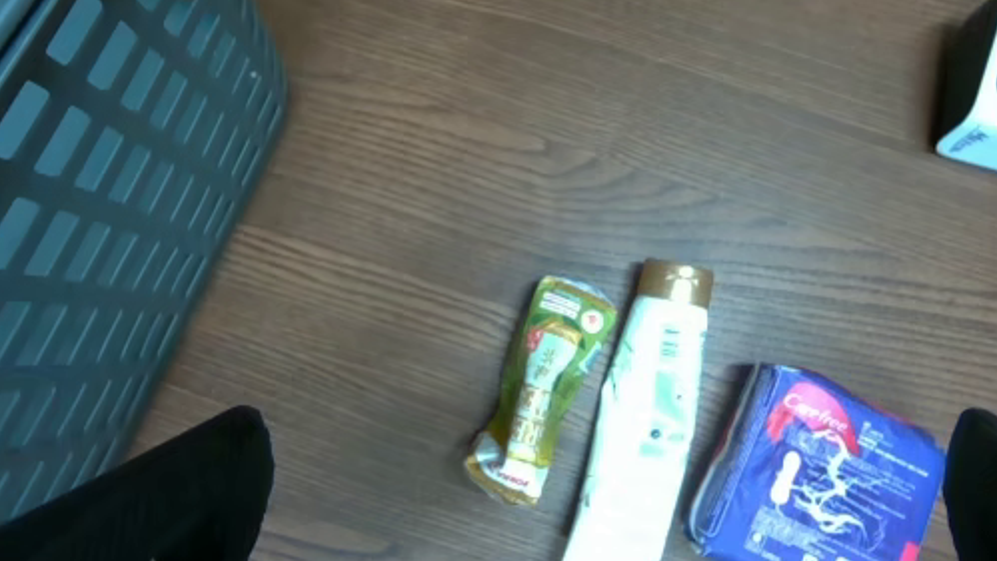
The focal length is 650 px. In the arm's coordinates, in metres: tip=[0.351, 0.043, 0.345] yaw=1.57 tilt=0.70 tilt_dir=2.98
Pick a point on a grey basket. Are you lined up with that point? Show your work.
Grey basket: pixel (122, 86)
Going straight down, the gripper lands at: (525, 390)
Gap right in the image ≈ -0.166 m
Gap up in the image ≈ 0.118 m
Image right, in the arm's axes = (cos(yaw), sin(yaw)) = (cos(1.57), sin(1.57)) = (0.001, 1.000)
Image up, in the arm's axes = (-sin(yaw), cos(yaw)) = (-1.000, 0.001)
Move = gap right × image right + gap up × image up = -0.166 × (0.001, 1.000) + 0.118 × (-1.000, 0.001) = (-0.118, -0.166) m
Target = tip + move = (0.351, 0.043) + (-0.118, -0.166) = (0.233, -0.123) m
Distance to move = √((-0.118)² + (-0.166)²) = 0.204 m
Lined up (within 0.02 m)? 0.204 ≥ 0.02, so no
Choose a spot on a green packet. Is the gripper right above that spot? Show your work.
Green packet: pixel (570, 316)
Going straight down, the gripper lands at: (525, 390)
Gap right in the image ≈ 0.027 m
Gap up in the image ≈ 0.044 m
Image right, in the arm's axes = (cos(yaw), sin(yaw)) = (cos(1.57), sin(1.57)) = (0.001, 1.000)
Image up, in the arm's axes = (-sin(yaw), cos(yaw)) = (-1.000, 0.001)
Move = gap right × image right + gap up × image up = 0.027 × (0.001, 1.000) + 0.044 × (-1.000, 0.001) = (-0.044, 0.027) m
Target = tip + move = (0.351, 0.043) + (-0.044, 0.027) = (0.307, 0.070) m
Distance to move = √((-0.044)² + 0.027²) = 0.052 m
Lined up (within 0.02 m)? 0.052 ≥ 0.02, so no
